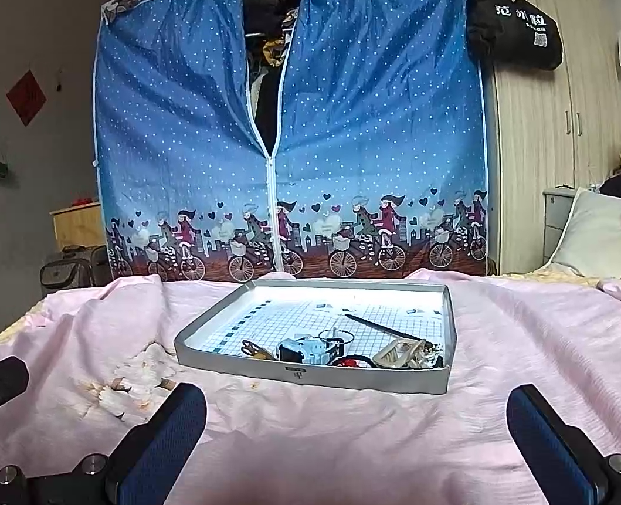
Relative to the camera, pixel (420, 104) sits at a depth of 1.113 m.
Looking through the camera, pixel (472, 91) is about 1.114 m away.
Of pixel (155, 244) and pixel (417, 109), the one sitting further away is pixel (155, 244).
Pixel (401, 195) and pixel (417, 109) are 0.303 m apart.
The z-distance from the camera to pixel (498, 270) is 1.276 m.
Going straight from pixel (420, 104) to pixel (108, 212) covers 1.260 m.
